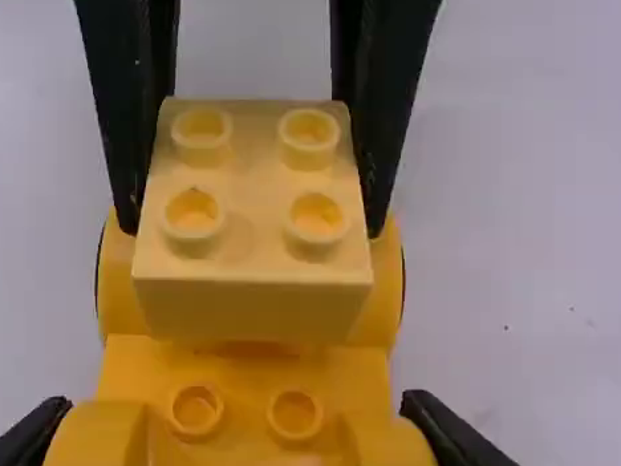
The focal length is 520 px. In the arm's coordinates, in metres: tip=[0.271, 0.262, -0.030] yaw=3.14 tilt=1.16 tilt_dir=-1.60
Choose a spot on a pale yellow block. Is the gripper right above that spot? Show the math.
Pale yellow block: pixel (254, 215)
Spot straight below the gripper: (241, 424)
Error right in the image: about 0.000 m
Error up in the image: about 0.014 m
Image right, in the arm's axes = (cos(yaw), sin(yaw)) = (cos(3.14), sin(3.14)) = (-1.000, 0.002)
Image up, in the arm's axes = (-sin(yaw), cos(yaw)) = (-0.002, -1.000)
Move = error right * image right + error up * image up = 0.000 * (-1.000, 0.002) + 0.014 * (-0.002, -1.000) = (0.000, -0.014) m
Target = tip + move = (0.271, 0.262) + (0.000, -0.014) = (0.271, 0.248) m
Distance to move = sqrt(0.000^2 + (-0.014)^2) = 0.014 m
Lined up (within 0.02 m)? 0.014 < 0.02, so yes
